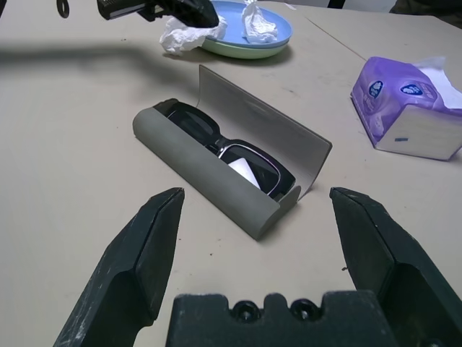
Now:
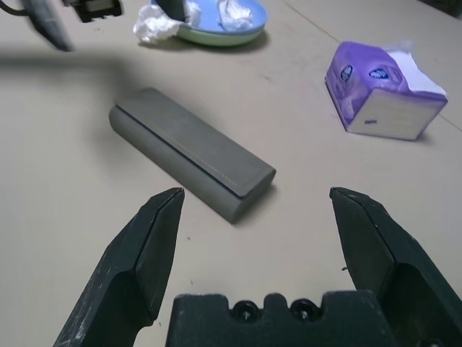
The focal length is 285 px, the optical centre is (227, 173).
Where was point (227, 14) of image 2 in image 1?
[252, 28]
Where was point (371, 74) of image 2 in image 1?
[403, 89]
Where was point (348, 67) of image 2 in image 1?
[377, 83]
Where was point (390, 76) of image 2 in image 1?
[424, 92]
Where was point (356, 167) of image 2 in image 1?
[386, 186]
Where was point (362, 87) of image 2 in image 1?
[393, 102]
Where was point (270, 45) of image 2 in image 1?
[294, 59]
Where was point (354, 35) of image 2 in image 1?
[379, 52]
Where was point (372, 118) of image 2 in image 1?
[404, 136]
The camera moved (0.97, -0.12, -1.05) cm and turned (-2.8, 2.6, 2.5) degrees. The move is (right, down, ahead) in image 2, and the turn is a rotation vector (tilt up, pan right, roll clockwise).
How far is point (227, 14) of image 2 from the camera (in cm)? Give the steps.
Same point in image 1: (252, 28)
Lens distortion: small
Corrected for the turn = (252, 28) rotated by (2.8, -2.6, -2.5) degrees = (233, 10)
Disparity in x = 233 - 227 = 6 px, too small to triangulate
Estimated depth ≈ 44.4 cm
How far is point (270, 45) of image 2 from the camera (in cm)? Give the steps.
Same point in image 1: (294, 59)
Lens distortion: small
Corrected for the turn = (294, 59) rotated by (2.8, -2.6, -2.5) degrees = (276, 41)
Disparity in x = 276 - 270 = 6 px, too small to triangulate
Estimated depth ≈ 47.9 cm
